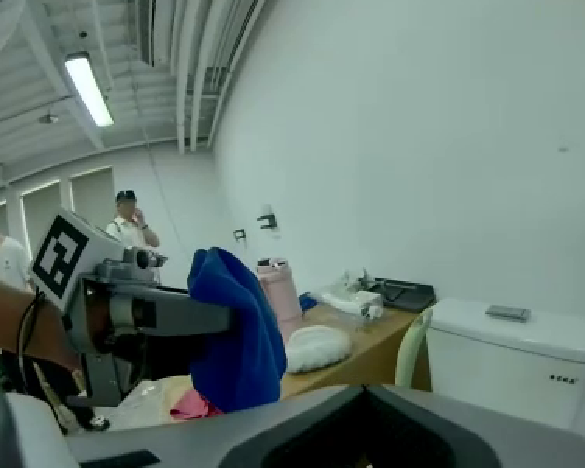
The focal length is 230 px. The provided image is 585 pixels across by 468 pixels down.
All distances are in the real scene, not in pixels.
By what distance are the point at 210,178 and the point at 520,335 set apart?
422.8 centimetres

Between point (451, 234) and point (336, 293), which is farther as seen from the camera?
point (336, 293)

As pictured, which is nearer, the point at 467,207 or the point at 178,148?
the point at 467,207

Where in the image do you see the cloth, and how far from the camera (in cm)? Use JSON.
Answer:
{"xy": [238, 324], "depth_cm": 19.2}

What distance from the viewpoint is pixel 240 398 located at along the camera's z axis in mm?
183

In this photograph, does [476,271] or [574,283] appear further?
[476,271]

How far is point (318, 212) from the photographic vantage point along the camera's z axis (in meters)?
1.229

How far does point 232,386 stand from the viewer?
7.46 inches

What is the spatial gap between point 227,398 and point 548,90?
74.4cm

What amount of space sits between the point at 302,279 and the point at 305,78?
1191mm

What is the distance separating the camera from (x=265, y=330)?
0.638 ft

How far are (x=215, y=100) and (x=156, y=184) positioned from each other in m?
1.632

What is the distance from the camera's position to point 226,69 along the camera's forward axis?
2.209m

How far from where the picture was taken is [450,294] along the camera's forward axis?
0.581 m

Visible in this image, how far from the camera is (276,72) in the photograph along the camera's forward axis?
1396 millimetres

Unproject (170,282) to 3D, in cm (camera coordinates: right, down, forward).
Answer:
(-192.0, 68.7, 359.9)

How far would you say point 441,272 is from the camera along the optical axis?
607mm

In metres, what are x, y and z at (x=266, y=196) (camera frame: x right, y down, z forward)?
(-0.202, -0.290, 1.887)
